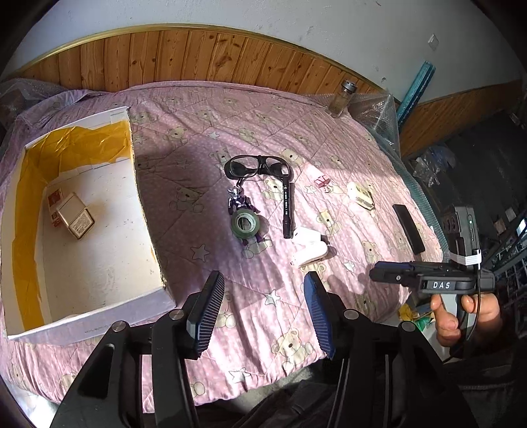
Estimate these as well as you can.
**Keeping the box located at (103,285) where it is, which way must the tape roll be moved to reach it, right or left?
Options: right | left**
left

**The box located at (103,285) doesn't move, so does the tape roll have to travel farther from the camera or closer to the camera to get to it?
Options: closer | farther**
closer

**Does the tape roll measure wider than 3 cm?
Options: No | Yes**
Yes

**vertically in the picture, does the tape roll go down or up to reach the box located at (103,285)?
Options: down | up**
down

